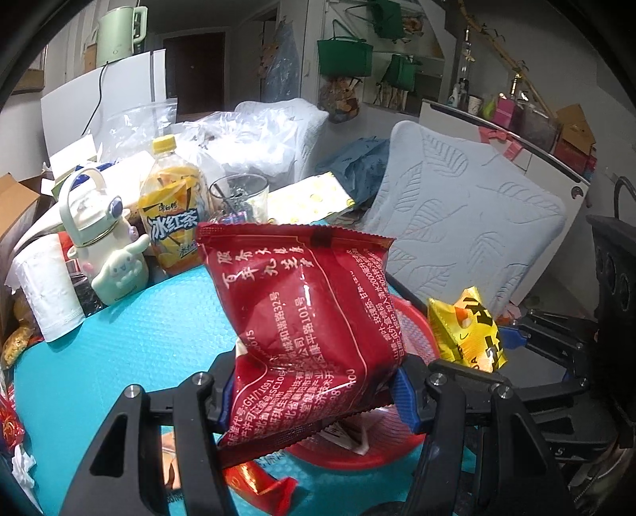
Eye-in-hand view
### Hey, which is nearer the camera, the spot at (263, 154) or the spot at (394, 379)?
The spot at (394, 379).

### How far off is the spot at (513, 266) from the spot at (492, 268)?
Approx. 2.0 inches.

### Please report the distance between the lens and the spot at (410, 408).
Approx. 2.7 inches.

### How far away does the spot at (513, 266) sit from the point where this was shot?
Approx. 15.0 inches.

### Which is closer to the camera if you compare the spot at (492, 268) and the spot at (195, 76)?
The spot at (492, 268).

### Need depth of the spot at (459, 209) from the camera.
Approx. 17.9 inches.

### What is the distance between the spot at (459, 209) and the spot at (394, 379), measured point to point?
Approx. 19.3 inches.

